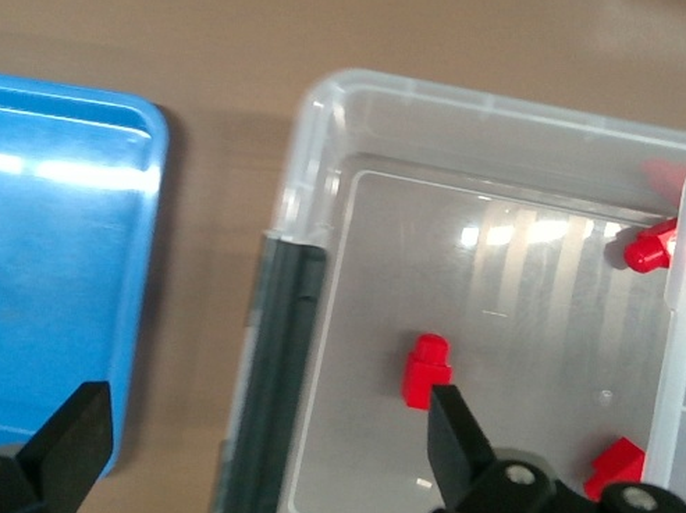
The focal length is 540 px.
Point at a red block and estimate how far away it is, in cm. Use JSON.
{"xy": [427, 369], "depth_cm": 42.2}
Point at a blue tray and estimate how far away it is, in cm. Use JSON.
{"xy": [7, 191], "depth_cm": 47.4}
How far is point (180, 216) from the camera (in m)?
0.468
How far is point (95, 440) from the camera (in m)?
0.139
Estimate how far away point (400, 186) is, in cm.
46.2
